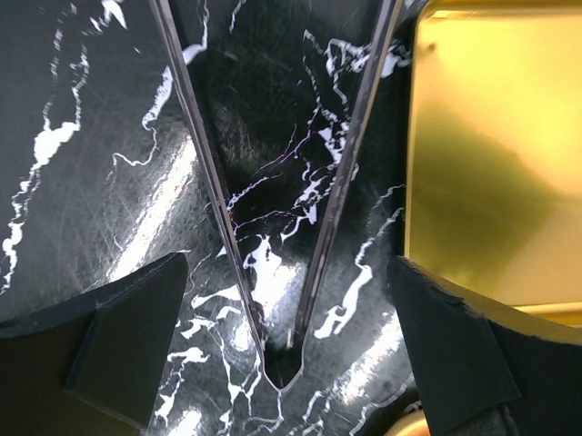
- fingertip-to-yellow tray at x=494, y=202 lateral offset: right 11.5 cm
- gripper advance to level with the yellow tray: 5.5 cm
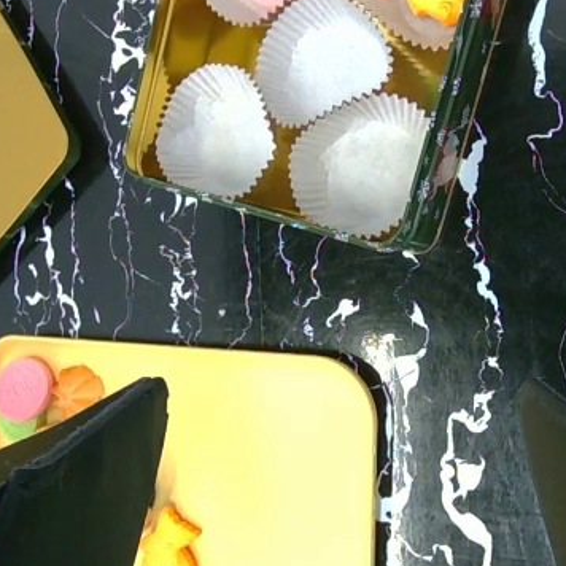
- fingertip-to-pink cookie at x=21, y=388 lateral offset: left 22.5 cm
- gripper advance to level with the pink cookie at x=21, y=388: 15.6 cm
